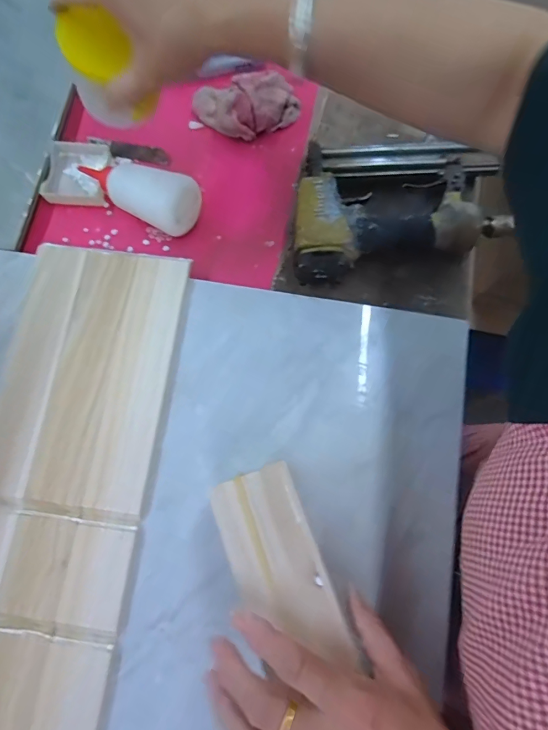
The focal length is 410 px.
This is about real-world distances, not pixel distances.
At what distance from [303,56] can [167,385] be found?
30.3cm

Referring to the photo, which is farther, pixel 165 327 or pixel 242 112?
pixel 242 112

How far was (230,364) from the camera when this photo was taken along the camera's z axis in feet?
1.38

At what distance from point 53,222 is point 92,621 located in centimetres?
43.8

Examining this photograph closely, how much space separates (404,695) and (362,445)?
0.20m

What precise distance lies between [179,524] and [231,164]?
41.9cm

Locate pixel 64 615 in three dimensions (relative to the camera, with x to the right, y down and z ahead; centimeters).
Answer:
(-18.9, 22.7, 37.2)

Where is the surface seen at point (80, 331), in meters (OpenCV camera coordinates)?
(-0.204, -0.035, 0.434)

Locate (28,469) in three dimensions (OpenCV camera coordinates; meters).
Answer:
(-0.243, 0.103, 0.407)

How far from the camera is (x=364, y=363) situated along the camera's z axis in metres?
0.42

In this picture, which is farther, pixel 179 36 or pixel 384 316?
pixel 384 316

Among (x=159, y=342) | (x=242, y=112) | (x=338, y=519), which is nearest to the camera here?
(x=338, y=519)

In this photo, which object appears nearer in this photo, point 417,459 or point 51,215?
point 417,459

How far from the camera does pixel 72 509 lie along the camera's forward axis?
395mm

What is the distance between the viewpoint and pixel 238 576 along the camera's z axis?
29.3 centimetres

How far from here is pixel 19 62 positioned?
0.52m

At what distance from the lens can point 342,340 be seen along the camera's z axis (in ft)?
1.41

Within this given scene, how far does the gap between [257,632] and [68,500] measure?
0.787 ft

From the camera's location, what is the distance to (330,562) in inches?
14.66

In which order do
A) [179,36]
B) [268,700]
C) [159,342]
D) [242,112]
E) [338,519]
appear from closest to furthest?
[268,700]
[179,36]
[338,519]
[159,342]
[242,112]

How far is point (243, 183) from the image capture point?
50.2 cm

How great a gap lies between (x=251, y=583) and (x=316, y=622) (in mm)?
51

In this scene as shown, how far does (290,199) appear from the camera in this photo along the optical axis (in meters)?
0.49
